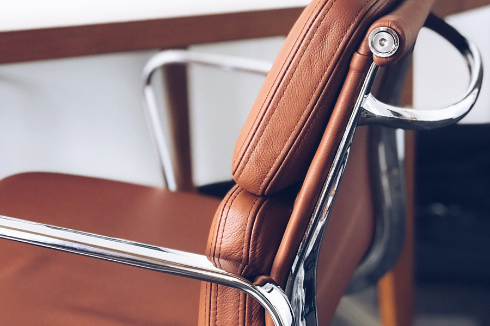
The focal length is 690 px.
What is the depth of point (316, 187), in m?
0.717
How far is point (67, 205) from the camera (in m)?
1.193
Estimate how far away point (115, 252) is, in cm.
75.2
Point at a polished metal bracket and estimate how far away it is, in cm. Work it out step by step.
Location: (436, 115)
Endpoints: (360, 124), (478, 51)
Apparent size = √((478 − 360)² + (124 − 51)²) = 139 px
Physical size ≈ 17.4 cm
Depth = focal length × physical size / apparent size = 690 × 17.4 / 139 = 86.4 cm
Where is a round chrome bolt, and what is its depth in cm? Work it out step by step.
Location: (384, 42)
Endpoints: (369, 38), (399, 45)
Apparent size = √((399 − 369)² + (45 − 38)²) = 31 px
Physical size ≈ 3.0 cm
Depth = focal length × physical size / apparent size = 690 × 3.0 / 31 = 66.8 cm
